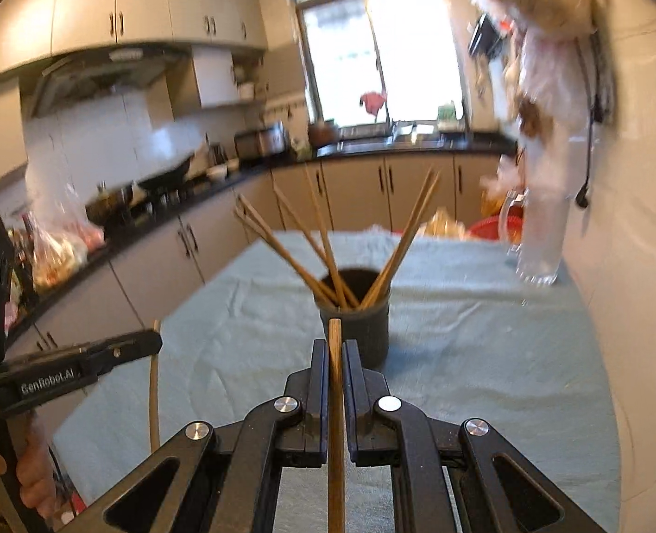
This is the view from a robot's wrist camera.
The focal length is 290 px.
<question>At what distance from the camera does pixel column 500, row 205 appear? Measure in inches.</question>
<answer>40.7 in</answer>
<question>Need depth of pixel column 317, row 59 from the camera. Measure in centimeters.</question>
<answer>178.3 cm</answer>
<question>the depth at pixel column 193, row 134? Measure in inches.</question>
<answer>66.2 in</answer>
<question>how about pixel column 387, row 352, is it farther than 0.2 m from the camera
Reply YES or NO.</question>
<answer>YES</answer>
